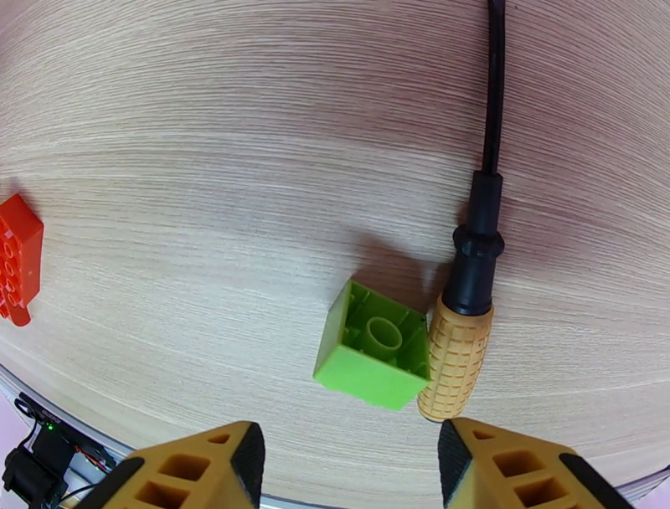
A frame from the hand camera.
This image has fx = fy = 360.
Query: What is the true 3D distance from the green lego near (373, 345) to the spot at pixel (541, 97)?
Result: 87 mm
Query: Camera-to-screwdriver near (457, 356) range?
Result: 106 mm
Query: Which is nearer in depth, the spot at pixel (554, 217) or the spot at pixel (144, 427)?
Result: the spot at pixel (554, 217)
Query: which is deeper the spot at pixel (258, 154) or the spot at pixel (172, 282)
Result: the spot at pixel (172, 282)
